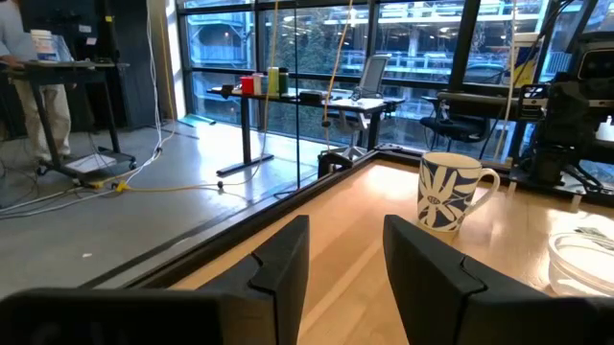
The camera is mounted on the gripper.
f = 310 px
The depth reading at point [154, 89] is 14 ft.
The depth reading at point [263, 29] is 12 ft.
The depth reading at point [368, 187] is 2 ft.
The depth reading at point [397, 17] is 10 ft.
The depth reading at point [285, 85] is 8 ft.
